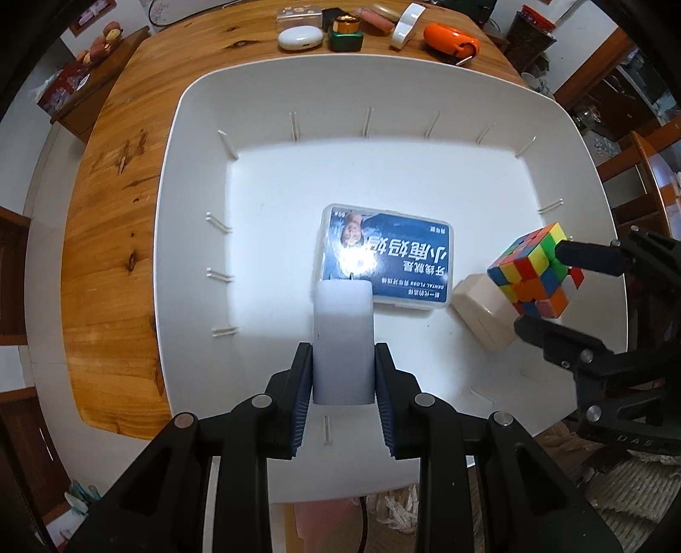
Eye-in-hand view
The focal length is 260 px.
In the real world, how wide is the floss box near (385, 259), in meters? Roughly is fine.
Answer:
It's about 0.06 meters across.
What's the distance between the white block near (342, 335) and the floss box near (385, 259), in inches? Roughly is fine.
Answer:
My estimate is 3 inches.
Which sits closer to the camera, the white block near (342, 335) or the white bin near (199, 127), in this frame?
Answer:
The white block, I think.
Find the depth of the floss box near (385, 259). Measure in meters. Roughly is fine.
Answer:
About 0.15 meters from the camera.
